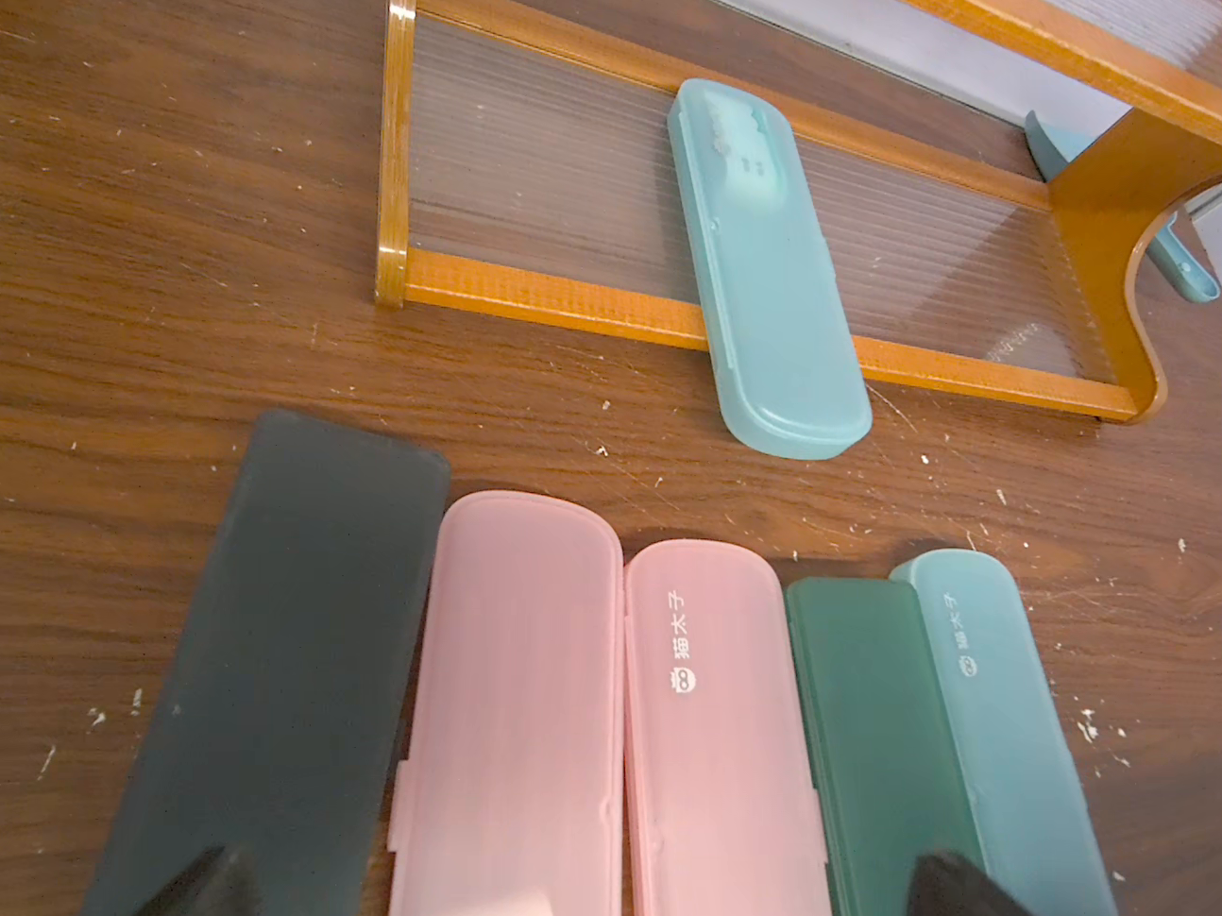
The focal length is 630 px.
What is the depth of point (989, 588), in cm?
32.8
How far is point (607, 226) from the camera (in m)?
0.336
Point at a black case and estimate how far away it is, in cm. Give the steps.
Pixel: (264, 759)
Opposite edges: (166, 679), (394, 755)
Apparent size = √((394 - 166)² + (755 - 679)²) = 240 px
Real size ≈ 6.9 cm
Distance = focal length × real size / apparent size = 630 × 6.9 / 240 = 18.1 cm
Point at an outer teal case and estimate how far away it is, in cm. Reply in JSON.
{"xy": [781, 343], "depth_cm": 30.5}
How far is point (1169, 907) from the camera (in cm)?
32.9
